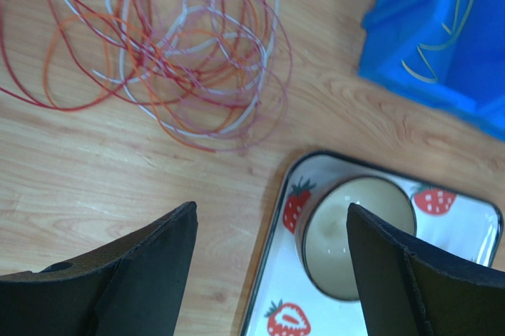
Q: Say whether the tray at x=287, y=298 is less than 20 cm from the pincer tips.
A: no
